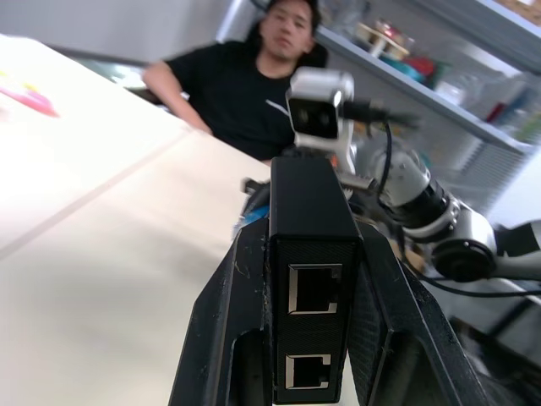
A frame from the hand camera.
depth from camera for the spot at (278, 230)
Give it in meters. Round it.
About 0.07 meters from the camera.
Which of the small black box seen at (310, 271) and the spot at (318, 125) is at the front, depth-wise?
The closer one is the small black box seen at (310, 271).
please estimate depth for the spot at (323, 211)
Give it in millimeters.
Around 81 millimeters.
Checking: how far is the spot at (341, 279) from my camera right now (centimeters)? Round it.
It's 7 centimeters away.
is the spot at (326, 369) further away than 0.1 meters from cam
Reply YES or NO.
NO
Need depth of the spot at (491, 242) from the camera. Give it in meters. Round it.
That's 0.35 meters.
